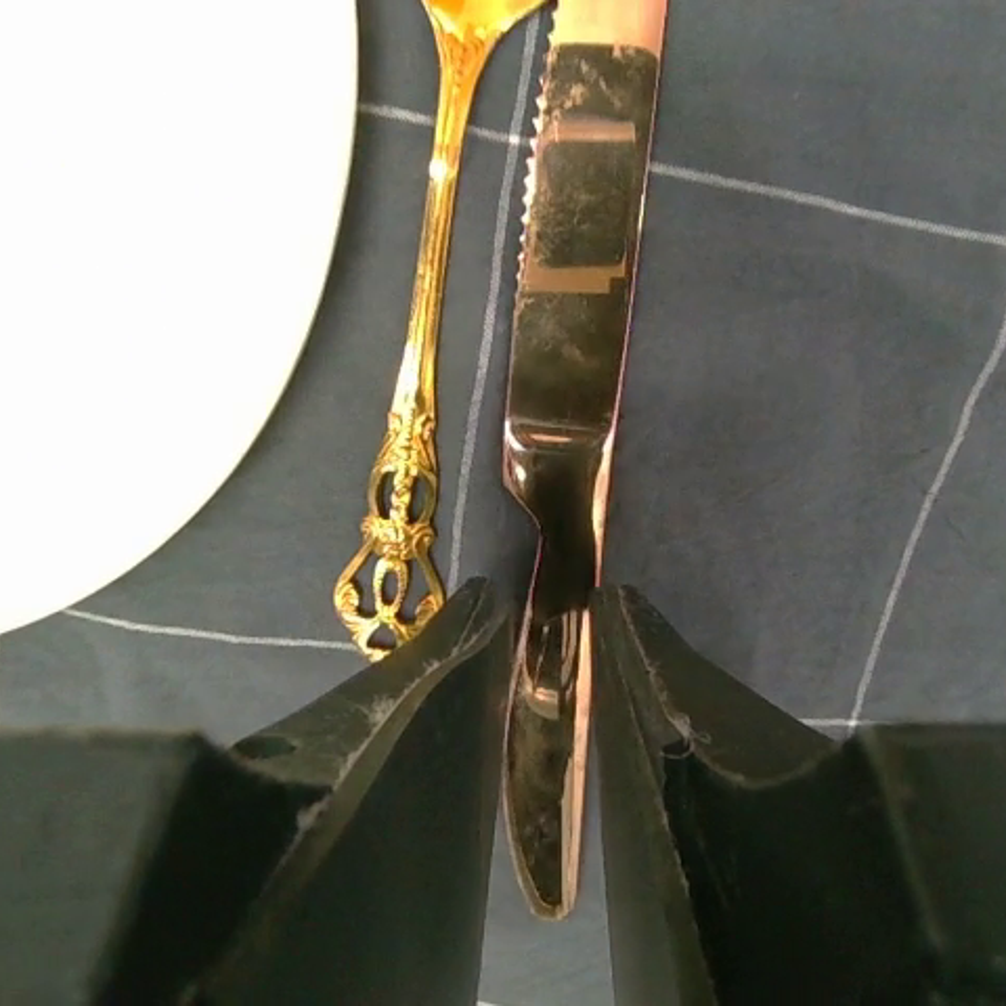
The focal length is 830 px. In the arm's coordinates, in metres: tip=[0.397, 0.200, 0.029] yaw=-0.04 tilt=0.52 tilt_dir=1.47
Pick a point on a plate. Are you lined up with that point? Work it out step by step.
Plate: pixel (122, 172)
Where the gripper would land: (548, 590)
Offset right in the image ≈ -0.065 m
Offset up in the image ≈ 0.071 m
Image right, in the arm's axes = (cos(yaw), sin(yaw)) = (cos(-0.04), sin(-0.04)) = (0.999, -0.040)
Image up, in the arm's axes = (-sin(yaw), cos(yaw)) = (0.040, 0.999)
Move = offset right × image right + offset up × image up = -0.065 × (0.999, -0.040) + 0.071 × (0.040, 0.999) = (-0.062, 0.074) m
Target = tip + move = (0.397, 0.200) + (-0.062, 0.074) = (0.335, 0.274) m
Length of the move = √((-0.062)² + 0.074²) = 0.097 m
Lined up (within 0.02 m)? 0.097 ≥ 0.02, so no
